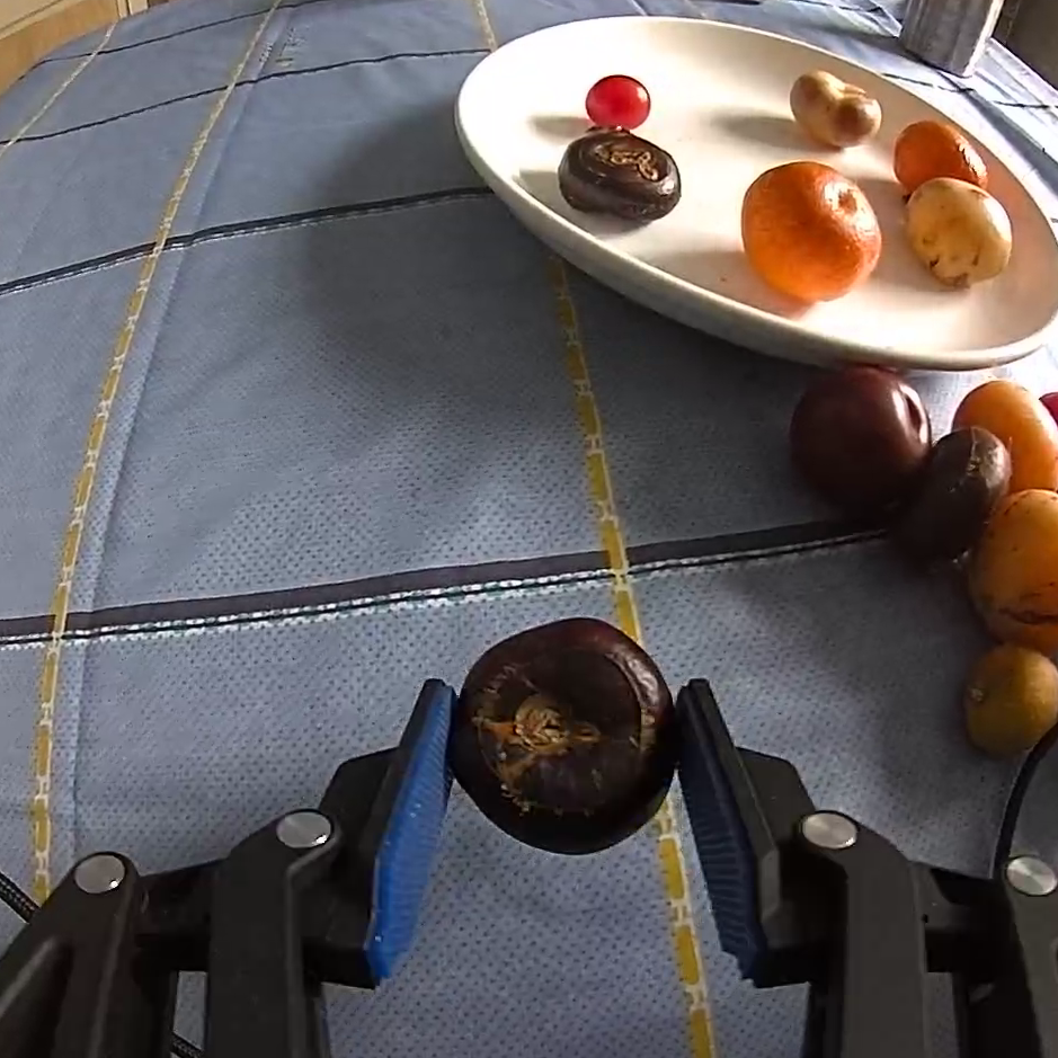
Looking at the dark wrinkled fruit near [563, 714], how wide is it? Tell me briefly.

Roughly 3.6 cm.

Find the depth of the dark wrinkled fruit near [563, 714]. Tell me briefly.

That's 11.3 cm.

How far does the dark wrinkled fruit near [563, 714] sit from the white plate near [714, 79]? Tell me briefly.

Around 33.3 cm, point to point.

